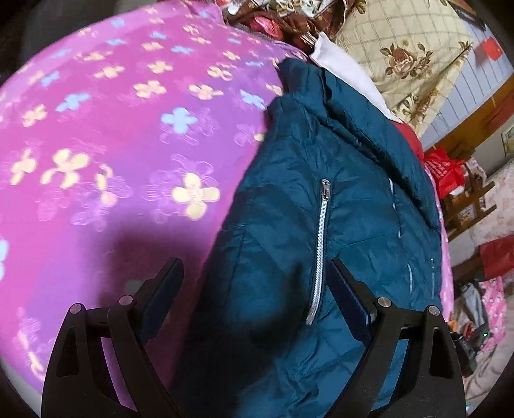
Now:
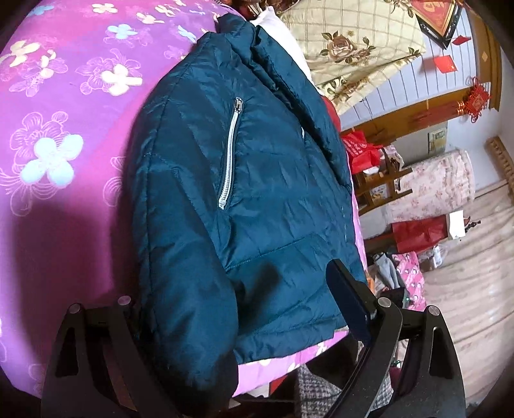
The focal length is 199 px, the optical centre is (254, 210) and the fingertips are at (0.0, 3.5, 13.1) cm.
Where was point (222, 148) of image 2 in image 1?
[311, 257]
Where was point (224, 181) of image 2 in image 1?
[313, 296]
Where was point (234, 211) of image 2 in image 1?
[322, 324]
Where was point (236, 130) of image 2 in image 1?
[326, 225]
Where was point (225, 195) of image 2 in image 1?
[314, 311]
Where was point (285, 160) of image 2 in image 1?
[375, 244]
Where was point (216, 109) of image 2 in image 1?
[304, 208]
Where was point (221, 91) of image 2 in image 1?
[306, 182]
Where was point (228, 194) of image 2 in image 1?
[317, 308]
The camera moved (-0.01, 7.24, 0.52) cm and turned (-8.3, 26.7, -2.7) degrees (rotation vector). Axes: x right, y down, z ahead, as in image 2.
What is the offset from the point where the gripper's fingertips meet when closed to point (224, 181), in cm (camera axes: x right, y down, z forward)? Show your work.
Same point in image 1: (313, 296)
Lens distortion: too large to triangulate
Depth ≈ 15.6 cm
Right of the camera = (x − centre x) × depth ÷ focal length = (224 − 254) × 15.6 ÷ 199 = -2.4 cm
Down from the camera = (y − centre y) × depth ÷ focal length = (181 − 210) × 15.6 ÷ 199 = -2.3 cm
From the fingertips = (right, down, depth) − fingertips = (-2.4, -2.3, 15.6) − (0.0, 3.5, 13.1) = (-2.4, -5.8, 2.5) cm
Is that point where the fingertips would close? no
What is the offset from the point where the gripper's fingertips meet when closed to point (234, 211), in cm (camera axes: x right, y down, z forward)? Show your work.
Same point in image 1: (322, 324)
Lens distortion: too large to triangulate
Depth ≈ 15.9 cm
Right of the camera = (x − centre x) × depth ÷ focal length = (234 − 254) × 15.9 ÷ 199 = -1.6 cm
Down from the camera = (y − centre y) × depth ÷ focal length = (211 − 210) × 15.9 ÷ 199 = 0.1 cm
From the fingertips = (right, down, depth) − fingertips = (-1.6, 0.1, 15.9) − (0.0, 3.5, 13.1) = (-1.6, -3.4, 2.8) cm
Is that point where the fingertips would close? no
